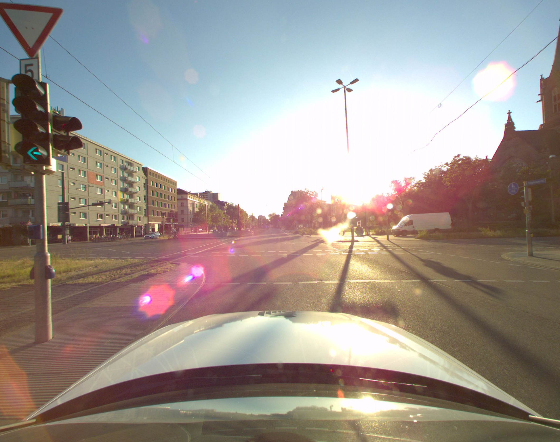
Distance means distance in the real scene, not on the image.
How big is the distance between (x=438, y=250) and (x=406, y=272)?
8013 millimetres

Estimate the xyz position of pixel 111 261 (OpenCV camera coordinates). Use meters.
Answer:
(-8.06, 1.92, 10.79)

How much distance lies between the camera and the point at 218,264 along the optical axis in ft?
31.2

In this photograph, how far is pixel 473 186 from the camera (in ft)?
125

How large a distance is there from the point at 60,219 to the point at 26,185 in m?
6.70

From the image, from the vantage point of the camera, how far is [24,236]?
129 feet

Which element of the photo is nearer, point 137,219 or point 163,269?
point 163,269

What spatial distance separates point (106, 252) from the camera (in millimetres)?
15783

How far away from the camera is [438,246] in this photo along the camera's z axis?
15189 mm

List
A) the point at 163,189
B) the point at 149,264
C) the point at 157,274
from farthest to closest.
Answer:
the point at 163,189
the point at 149,264
the point at 157,274

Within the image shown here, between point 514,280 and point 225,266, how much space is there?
8848 mm

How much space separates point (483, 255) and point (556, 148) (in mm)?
77674

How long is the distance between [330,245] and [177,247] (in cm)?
1269

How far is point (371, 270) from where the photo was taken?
7668 mm

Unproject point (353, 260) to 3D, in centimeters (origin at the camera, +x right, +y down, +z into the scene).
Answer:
(312, 168, 991)

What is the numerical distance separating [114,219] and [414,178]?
9095cm

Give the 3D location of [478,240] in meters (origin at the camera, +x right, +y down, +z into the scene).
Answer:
(15.55, 1.57, 18.61)

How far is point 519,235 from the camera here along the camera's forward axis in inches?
833

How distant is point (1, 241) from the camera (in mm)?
37555

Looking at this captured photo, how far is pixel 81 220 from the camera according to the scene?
44546 millimetres

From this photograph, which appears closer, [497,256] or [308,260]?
[308,260]

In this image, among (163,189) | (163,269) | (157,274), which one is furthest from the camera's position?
(163,189)

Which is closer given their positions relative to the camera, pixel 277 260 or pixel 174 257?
pixel 277 260
